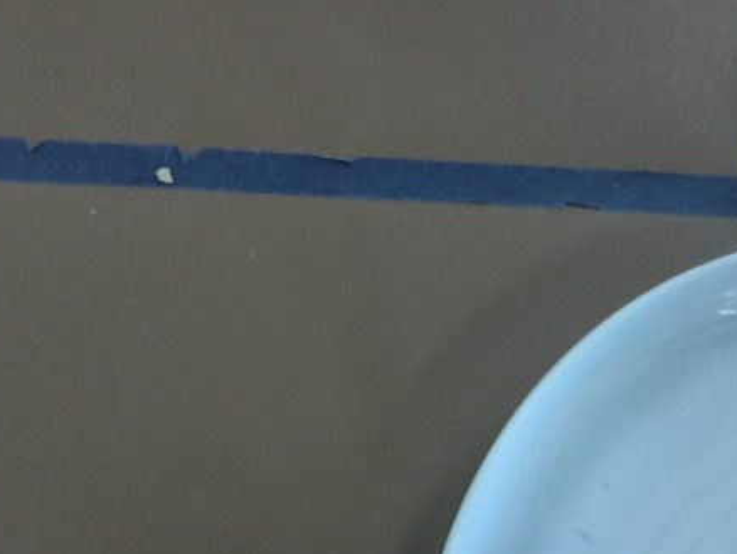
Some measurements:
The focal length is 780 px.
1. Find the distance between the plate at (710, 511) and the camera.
Its depth is about 15.6cm.
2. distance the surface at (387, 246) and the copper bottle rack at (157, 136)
I'd need a view that shows the copper bottle rack, and this one doesn't.
